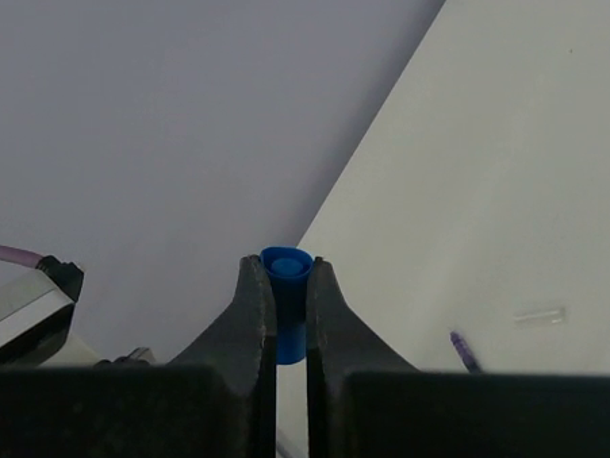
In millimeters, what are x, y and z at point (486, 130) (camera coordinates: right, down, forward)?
(205, -112, 596)

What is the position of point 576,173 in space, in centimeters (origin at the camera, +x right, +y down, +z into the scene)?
(25.0, -5.1, 48.5)

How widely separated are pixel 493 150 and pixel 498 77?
0.371 ft

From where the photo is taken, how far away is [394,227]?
625 mm

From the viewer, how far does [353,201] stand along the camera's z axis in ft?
2.321

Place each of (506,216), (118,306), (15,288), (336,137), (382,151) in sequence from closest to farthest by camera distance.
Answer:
1. (15,288)
2. (506,216)
3. (118,306)
4. (382,151)
5. (336,137)

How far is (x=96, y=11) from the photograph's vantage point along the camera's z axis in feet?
1.897

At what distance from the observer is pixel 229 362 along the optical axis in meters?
0.080

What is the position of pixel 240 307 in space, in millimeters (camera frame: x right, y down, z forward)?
(-13, 16, 107)

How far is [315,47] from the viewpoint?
0.731 metres

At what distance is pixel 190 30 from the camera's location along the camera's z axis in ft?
2.089

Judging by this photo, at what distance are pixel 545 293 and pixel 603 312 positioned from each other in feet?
0.164

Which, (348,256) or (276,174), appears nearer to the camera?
(348,256)

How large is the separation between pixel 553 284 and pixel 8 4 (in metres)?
0.594

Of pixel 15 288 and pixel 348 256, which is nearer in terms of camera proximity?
pixel 15 288

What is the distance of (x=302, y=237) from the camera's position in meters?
0.791

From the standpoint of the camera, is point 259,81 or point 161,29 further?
point 259,81

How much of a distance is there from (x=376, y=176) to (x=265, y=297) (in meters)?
0.601

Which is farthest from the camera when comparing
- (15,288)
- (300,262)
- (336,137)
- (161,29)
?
(336,137)

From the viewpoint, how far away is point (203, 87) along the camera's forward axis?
66.2 cm

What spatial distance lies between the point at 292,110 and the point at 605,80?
1.260 feet

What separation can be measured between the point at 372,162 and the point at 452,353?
31.4 centimetres

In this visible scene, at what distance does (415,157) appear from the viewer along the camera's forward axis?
66.2cm
